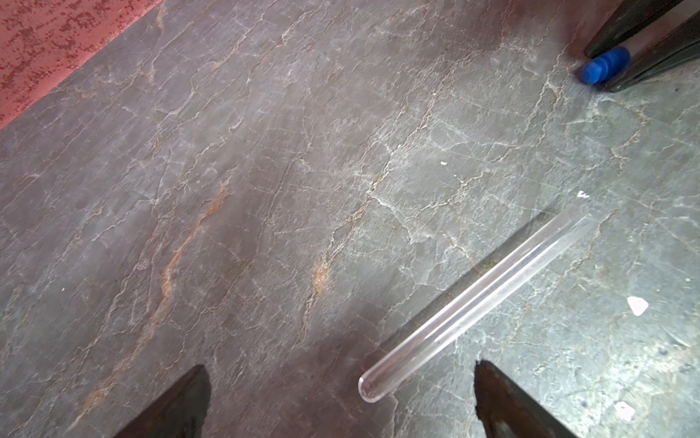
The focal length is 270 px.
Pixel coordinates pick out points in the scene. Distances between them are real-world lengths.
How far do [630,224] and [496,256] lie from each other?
73mm

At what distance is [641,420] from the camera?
126mm

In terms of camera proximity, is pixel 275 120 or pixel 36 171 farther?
pixel 36 171

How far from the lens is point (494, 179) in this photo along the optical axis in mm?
174

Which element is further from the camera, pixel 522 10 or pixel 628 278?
pixel 522 10

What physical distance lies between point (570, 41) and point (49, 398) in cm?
43.0

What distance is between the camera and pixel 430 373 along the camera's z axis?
0.145m

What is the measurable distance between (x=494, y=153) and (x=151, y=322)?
25.5 centimetres

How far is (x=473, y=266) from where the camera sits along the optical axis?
0.159m

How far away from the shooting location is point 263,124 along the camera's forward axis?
21.9 centimetres

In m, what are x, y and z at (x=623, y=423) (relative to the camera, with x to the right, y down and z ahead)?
(0.128, 0.090, 0.126)

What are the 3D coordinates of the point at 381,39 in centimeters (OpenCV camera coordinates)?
(2.6, -14.0, 22.7)

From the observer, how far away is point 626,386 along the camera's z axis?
0.131 meters

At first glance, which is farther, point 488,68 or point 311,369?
point 488,68

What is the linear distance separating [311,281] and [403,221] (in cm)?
6.9

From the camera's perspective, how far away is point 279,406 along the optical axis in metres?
0.151

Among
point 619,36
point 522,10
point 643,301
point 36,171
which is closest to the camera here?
point 643,301

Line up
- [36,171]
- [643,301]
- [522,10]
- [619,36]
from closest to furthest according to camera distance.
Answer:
[643,301], [619,36], [522,10], [36,171]

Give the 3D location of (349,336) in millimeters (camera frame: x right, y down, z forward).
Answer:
(0, 66, 157)

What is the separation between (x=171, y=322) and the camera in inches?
6.97

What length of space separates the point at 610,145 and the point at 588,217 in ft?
0.161

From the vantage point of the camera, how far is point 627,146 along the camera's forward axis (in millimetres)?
167

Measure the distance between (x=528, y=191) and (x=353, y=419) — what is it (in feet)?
0.530
